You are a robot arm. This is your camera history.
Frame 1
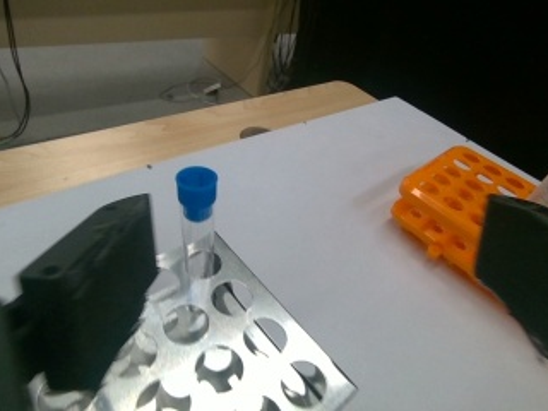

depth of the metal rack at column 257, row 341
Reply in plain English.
Its depth is about 0.155 metres.
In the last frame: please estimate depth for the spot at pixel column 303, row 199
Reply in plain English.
Its depth is about 0.345 metres.
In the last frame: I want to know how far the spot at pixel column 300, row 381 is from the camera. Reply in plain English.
It's roughly 0.146 metres from the lens.
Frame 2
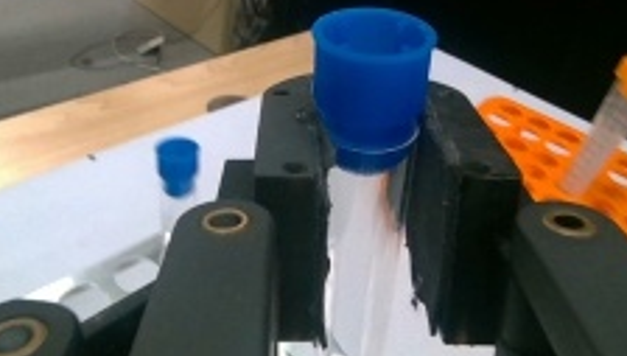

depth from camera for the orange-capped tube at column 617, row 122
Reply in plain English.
Somewhere near 0.352 metres.
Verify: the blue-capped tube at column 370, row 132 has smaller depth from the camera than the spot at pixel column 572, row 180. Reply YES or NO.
YES
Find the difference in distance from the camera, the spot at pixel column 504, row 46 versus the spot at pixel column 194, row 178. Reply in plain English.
About 1.029 metres.
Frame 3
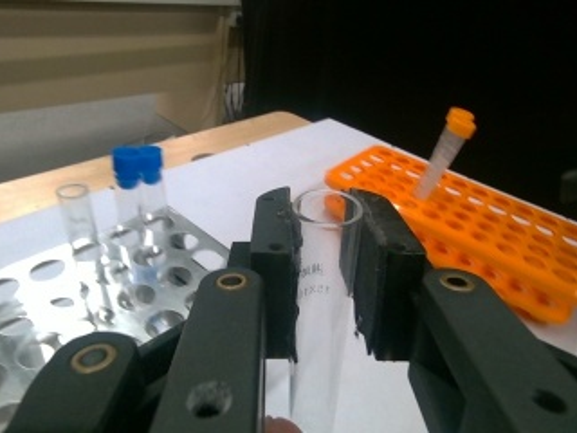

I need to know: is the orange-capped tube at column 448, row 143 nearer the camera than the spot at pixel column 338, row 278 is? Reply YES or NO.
NO
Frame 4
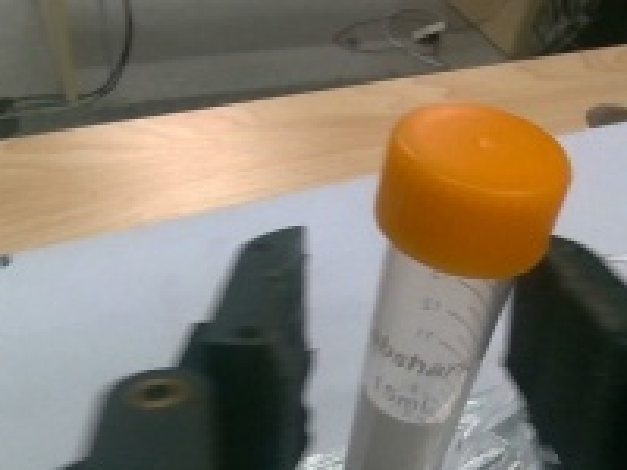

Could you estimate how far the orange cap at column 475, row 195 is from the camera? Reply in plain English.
Its depth is about 0.081 metres.
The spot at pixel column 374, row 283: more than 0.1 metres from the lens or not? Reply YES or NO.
YES
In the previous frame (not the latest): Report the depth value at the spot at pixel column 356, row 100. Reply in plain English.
Roughly 1.350 metres.
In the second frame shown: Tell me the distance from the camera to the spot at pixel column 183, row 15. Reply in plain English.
It's 2.070 metres away.
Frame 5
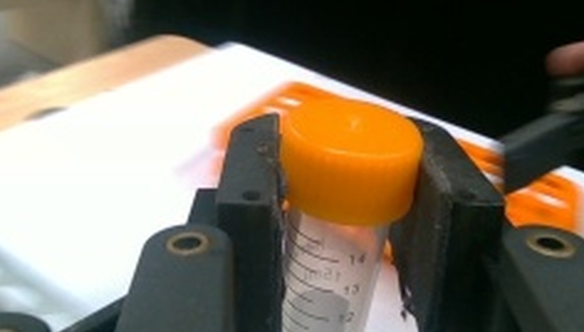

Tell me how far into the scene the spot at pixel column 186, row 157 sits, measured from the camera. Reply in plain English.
I'd estimate 0.433 metres.
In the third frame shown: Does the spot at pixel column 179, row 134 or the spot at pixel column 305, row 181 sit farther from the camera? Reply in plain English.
Looks like the spot at pixel column 179, row 134.
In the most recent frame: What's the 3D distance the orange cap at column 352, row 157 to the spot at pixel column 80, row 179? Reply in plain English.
It comes to 0.341 metres.
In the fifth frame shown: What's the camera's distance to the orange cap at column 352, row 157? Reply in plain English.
It's about 0.089 metres away.
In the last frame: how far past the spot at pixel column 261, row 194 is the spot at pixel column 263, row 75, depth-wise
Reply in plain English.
My estimate is 0.500 metres.
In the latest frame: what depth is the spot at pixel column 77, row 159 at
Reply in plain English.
Its depth is about 0.406 metres.
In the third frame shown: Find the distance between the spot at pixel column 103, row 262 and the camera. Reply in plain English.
I'd estimate 0.214 metres.
